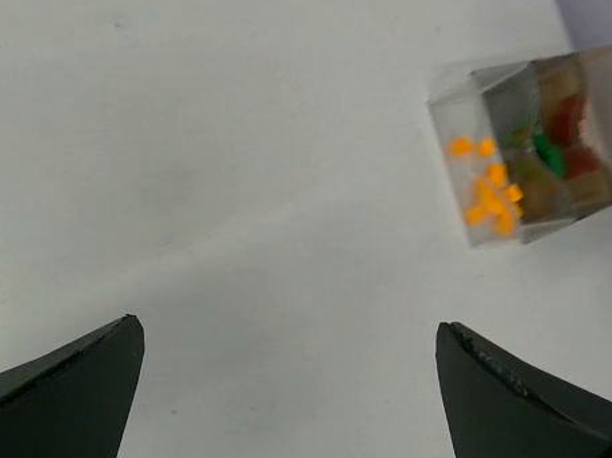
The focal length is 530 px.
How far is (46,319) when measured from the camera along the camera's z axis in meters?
0.33

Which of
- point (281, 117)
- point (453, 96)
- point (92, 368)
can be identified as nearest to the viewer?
point (92, 368)

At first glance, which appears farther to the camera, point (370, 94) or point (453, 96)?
point (453, 96)

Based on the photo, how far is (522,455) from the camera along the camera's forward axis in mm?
88

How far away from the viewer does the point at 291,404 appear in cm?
40.2

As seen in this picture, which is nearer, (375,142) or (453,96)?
(375,142)

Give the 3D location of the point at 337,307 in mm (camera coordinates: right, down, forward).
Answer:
(26, 66, 436)

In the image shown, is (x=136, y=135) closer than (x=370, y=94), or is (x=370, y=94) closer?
(x=136, y=135)

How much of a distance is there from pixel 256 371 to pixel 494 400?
1.014ft

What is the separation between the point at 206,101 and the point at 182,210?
89 mm

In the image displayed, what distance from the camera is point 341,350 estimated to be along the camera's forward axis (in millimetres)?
431

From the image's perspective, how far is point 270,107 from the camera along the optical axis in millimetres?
438

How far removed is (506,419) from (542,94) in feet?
1.88

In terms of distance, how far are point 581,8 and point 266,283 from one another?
55.4 centimetres

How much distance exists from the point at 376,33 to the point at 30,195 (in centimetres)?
33.5

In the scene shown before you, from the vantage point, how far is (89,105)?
371 mm

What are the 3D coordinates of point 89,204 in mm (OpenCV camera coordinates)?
(-146, -17, 359)

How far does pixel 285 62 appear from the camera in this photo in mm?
452

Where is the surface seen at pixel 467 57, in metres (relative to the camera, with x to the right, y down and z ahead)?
(0.167, -0.178, 0.558)

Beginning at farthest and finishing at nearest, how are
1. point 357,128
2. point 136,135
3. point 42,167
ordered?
point 357,128, point 136,135, point 42,167

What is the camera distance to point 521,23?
24.00 inches

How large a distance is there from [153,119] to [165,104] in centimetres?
1.5

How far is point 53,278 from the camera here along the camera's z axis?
1.117 ft
